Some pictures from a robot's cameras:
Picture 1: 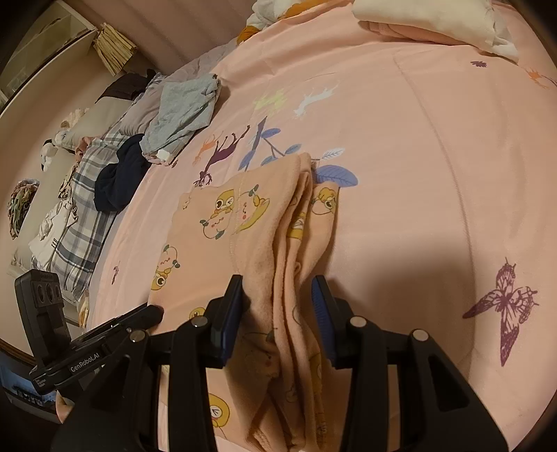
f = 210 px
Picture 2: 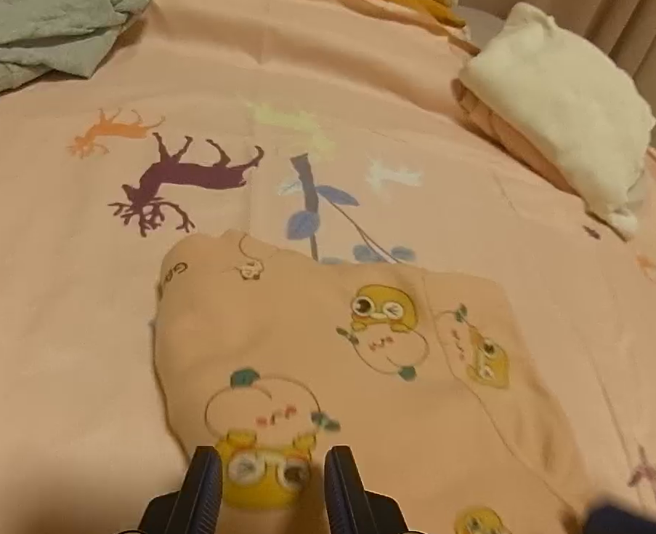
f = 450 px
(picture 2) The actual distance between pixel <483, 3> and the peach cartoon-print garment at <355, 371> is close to 54.6 inches.
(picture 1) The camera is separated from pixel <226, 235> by 6.6 inches.
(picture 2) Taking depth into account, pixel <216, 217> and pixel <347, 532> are 8.4 inches apart.
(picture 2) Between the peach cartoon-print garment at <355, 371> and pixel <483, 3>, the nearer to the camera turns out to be the peach cartoon-print garment at <355, 371>.
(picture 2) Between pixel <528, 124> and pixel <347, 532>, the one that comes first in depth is pixel <347, 532>.
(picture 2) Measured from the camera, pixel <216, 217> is 10.2 inches away.
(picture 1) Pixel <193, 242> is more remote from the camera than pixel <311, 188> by 1.4 inches.
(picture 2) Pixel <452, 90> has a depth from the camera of 20.0 inches.
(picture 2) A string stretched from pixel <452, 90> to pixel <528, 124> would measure 3.9 inches.
